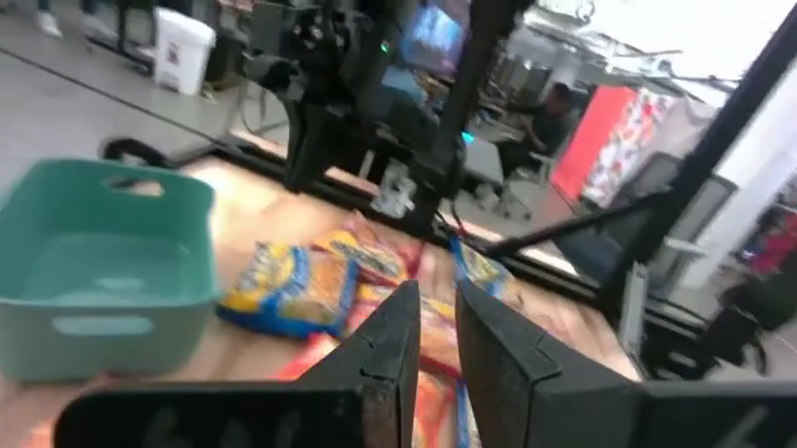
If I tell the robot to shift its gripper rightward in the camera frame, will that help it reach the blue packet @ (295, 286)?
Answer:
no
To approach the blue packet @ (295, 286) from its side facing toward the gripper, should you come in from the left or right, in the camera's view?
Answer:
right
